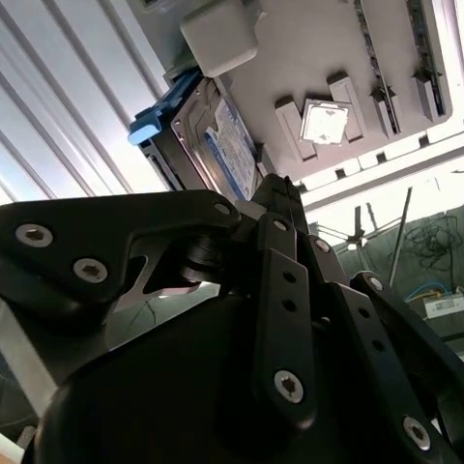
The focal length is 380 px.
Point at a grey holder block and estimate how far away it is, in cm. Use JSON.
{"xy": [340, 87], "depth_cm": 30.9}
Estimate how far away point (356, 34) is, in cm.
29.3
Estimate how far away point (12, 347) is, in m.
0.07
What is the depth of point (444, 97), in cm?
29.3
